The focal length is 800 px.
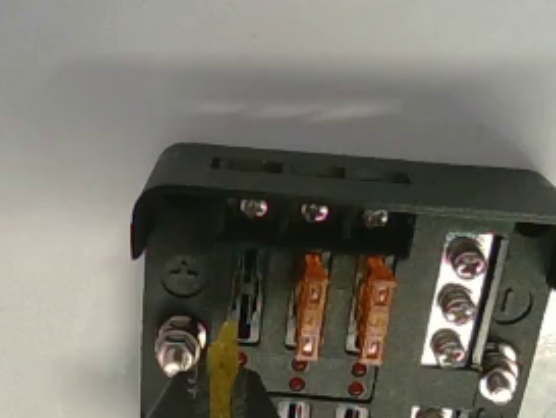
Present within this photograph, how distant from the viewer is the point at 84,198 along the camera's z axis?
18.1 centimetres

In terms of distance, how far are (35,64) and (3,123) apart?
1.6cm

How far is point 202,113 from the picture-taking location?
0.17m

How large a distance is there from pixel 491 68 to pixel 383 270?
0.05 m

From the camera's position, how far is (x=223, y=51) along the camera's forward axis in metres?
0.17

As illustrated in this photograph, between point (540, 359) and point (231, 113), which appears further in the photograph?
point (540, 359)

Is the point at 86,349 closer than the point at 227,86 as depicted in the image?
No

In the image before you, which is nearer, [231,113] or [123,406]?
[231,113]

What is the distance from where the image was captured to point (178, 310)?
0.542ft

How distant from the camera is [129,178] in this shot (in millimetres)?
179

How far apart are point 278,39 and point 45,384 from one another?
103 millimetres

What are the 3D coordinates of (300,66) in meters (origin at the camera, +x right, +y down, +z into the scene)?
(0.004, -0.030, 0.172)

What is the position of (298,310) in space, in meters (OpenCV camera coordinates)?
(0.004, 0.021, 0.161)

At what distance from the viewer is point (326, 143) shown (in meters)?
0.18

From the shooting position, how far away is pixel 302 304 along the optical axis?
159 mm

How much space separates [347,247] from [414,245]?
0.51 inches

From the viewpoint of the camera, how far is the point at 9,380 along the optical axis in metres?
0.20

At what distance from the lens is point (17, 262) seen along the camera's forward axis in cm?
18.6

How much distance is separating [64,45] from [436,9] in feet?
0.25

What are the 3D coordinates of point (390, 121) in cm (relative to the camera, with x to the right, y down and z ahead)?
(2.4, -1.8, 17.6)

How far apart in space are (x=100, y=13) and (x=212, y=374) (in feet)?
0.26
